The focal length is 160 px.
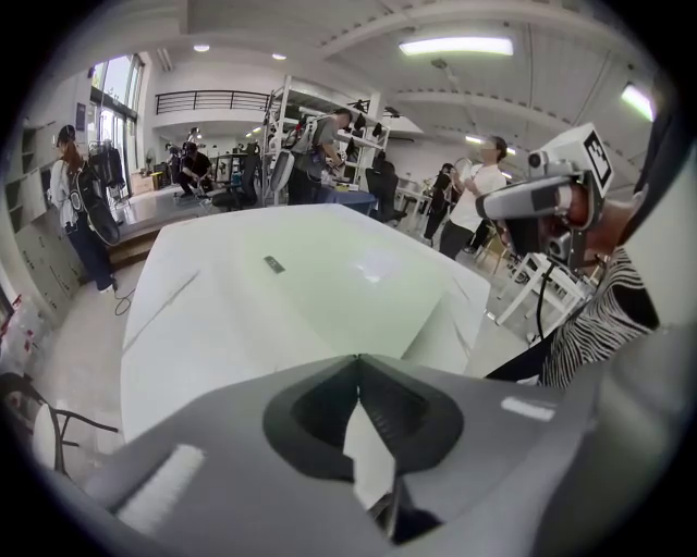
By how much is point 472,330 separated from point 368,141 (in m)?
3.250

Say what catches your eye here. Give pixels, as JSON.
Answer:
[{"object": "folder", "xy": [373, 268]}]

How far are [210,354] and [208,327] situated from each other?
0.037m

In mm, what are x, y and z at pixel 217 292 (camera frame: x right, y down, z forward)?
(-199, 22, 201)

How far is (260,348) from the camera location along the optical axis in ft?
0.512

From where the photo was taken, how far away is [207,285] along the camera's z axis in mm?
205

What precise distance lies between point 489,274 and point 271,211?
3267 mm

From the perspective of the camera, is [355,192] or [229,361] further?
[355,192]

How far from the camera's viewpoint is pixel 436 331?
0.224m

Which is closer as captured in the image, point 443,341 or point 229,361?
point 229,361

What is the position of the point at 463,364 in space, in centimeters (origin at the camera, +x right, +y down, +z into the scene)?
(14.9, 11.9, 18.1)

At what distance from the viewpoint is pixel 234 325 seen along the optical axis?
6.63 inches

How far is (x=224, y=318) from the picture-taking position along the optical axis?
0.173 meters

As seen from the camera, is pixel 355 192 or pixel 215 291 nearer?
pixel 215 291

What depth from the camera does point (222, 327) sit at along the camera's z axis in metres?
0.161

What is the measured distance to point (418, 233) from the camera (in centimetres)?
335.9

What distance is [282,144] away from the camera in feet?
5.485

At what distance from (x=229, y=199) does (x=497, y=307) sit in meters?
3.615
